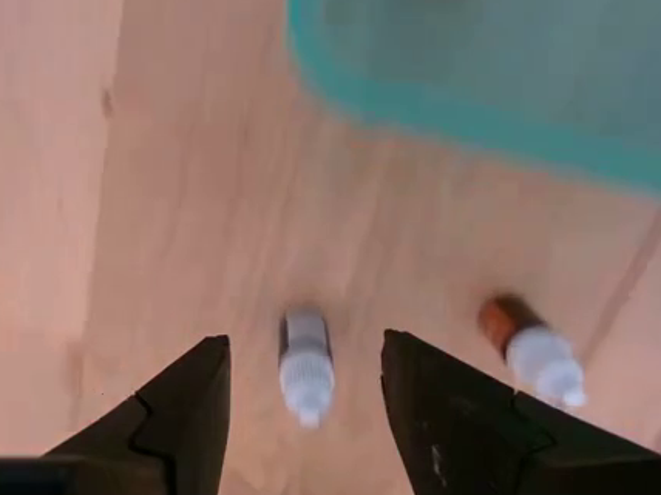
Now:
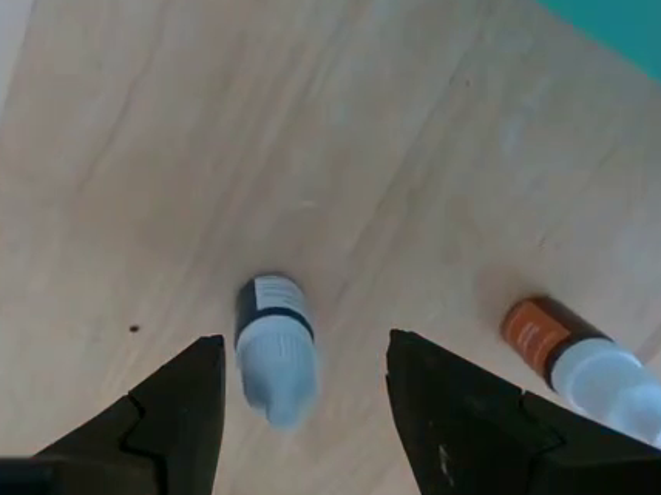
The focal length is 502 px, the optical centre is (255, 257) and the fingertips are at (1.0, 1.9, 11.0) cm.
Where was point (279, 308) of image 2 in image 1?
[301, 336]
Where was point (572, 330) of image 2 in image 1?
[519, 322]
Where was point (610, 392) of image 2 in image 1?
[542, 366]
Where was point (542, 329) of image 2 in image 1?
[499, 322]
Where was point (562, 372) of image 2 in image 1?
[512, 354]
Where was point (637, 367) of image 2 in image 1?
[562, 346]
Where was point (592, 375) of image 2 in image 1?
[530, 355]
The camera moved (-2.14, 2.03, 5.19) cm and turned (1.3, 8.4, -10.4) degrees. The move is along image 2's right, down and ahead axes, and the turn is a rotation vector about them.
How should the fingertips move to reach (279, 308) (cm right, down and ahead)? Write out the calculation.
Same point in image 1: (301, 336)
Lens distortion: small
With the camera's turn undone = (301, 336) rotated by (-1.3, -8.4, 10.4) degrees = (212, 348)
Parallax in x = 212 − 279 = -67 px
Pixels from centre = 212 − 255 = -43 px
Depth = (focal length × move right − pixels from centre × move ahead) / parallax = (502 × (-2.14) − (-43) × 5.19) / (-67) = (-1074.28 − (-223.17)) / (-67) = -851.11 / (-67) = 12.7 cm
Right of the camera = (x − centre x) × depth / focal length = (279 − 255) × 12.7 / 502 = 0.6 cm
Down from the camera = (y − centre y) × depth / focal length = (308 − 257) × 12.7 / 502 = 1.3 cm
Offset = (right, down, depth) − fingertips = (0.6, 1.3, 12.7) − (1.0, 1.9, 11.0) = (-0.4, -0.6, 1.7) cm
Between the fingers? no
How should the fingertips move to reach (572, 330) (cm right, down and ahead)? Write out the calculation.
Same point in image 1: (519, 322)
Lens distortion: small
With the camera's turn undone = (519, 322) rotated by (-1.3, -8.4, 10.4) degrees = (417, 367)
Parallax in x = 417 − 572 = -155 px
Pixels from centre = 417 − 255 = 162 px
Depth = (focal length × move right − pixels from centre × move ahead) / parallax = (502 × (-2.14) − 162 × 5.19) / (-155) = (-1074.28 − 840.78) / (-155) = -1915.06 / (-155) = 12.4 cm
Right of the camera = (x − centre x) × depth / focal length = (572 − 255) × 12.4 / 502 = 7.8 cm
Down from the camera = (y − centre y) × depth / focal length = (330 − 257) × 12.4 / 502 = 1.8 cm
Offset = (right, down, depth) − fingertips = (7.8, 1.8, 12.4) − (1.0, 1.9, 11.0) = (6.8, -0.1, 1.4) cm
Between the fingers? no
